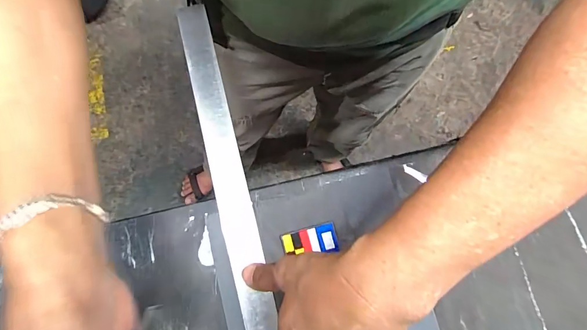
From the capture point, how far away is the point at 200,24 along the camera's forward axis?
356 mm

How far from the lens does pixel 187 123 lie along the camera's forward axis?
1.262 metres

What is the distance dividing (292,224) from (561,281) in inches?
9.69

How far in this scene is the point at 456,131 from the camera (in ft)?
4.072

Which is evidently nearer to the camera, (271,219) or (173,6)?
(271,219)

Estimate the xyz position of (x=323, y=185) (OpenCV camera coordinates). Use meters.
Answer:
(0.028, 0.019, 0.321)

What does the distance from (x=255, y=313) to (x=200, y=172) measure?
3.016 ft

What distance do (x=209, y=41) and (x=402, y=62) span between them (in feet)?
0.861

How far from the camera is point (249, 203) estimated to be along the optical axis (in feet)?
1.040

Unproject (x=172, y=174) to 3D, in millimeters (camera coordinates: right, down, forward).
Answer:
(-438, 35, 1234)

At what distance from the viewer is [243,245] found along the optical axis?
309mm

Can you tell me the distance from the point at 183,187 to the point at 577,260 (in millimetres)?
1073

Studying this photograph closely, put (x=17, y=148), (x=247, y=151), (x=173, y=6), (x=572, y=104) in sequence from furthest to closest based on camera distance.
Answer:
(x=173, y=6) > (x=247, y=151) > (x=17, y=148) > (x=572, y=104)

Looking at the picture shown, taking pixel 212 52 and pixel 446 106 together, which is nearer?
pixel 212 52

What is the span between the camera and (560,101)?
0.459 feet

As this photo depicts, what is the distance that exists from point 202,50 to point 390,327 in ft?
0.991

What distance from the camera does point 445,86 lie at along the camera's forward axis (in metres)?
1.283

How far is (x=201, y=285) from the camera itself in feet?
0.996

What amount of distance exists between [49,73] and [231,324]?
0.763 feet

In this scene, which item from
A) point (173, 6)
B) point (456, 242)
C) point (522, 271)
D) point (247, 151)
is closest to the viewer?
point (456, 242)

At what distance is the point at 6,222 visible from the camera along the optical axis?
0.568ft

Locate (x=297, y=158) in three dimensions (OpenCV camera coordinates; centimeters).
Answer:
(1.6, -2.2, 125.0)

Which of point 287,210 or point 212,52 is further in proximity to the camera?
point 212,52
